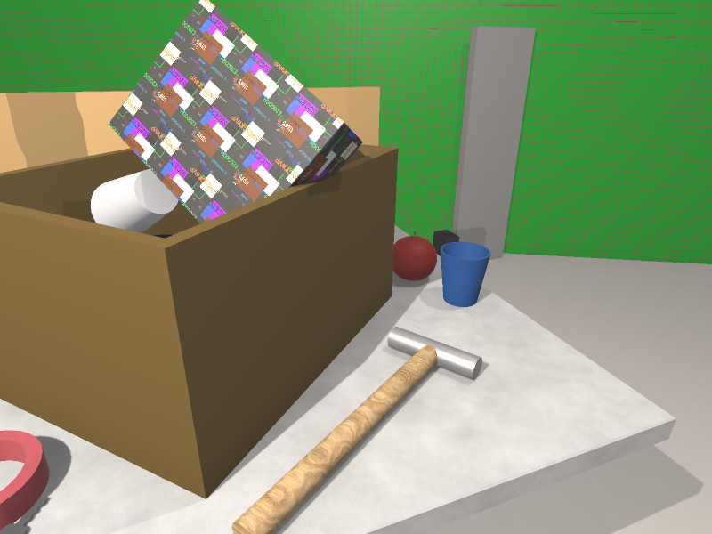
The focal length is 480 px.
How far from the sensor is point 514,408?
493mm

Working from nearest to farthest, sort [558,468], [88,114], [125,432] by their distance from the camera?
[125,432] → [558,468] → [88,114]

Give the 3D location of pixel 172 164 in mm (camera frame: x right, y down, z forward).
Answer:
(-183, -102, 476)

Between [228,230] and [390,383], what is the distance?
238 millimetres

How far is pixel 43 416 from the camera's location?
0.469 metres

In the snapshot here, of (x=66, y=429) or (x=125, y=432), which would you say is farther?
(x=66, y=429)

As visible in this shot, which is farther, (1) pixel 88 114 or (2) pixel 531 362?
(1) pixel 88 114

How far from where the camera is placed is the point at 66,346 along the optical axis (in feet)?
1.310

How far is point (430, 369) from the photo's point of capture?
0.536 meters

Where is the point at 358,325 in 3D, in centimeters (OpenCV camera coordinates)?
(0.3, 7.5, 61.8)

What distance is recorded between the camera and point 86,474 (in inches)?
16.19

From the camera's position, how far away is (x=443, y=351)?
543 mm

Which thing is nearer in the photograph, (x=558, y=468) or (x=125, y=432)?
(x=125, y=432)

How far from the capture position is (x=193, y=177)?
0.469m

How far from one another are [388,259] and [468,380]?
0.212m

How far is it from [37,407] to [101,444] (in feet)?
0.287

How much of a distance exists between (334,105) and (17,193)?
643mm

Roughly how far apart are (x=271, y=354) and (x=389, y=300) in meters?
0.299

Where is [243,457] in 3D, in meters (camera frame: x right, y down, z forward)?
(-0.101, 0.170, 0.428)

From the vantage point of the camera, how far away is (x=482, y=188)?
273.3 centimetres

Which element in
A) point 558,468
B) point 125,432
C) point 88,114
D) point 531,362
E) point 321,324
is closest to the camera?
point 125,432

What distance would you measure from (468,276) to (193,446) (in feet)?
1.395

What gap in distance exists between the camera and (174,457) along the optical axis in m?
0.387
